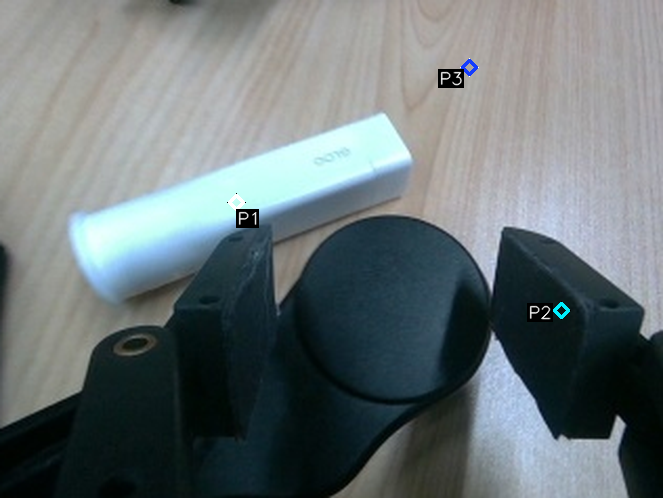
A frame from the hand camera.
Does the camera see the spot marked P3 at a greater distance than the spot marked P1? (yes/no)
yes
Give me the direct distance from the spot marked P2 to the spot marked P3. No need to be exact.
0.12 metres
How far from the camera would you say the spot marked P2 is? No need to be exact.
0.07 metres
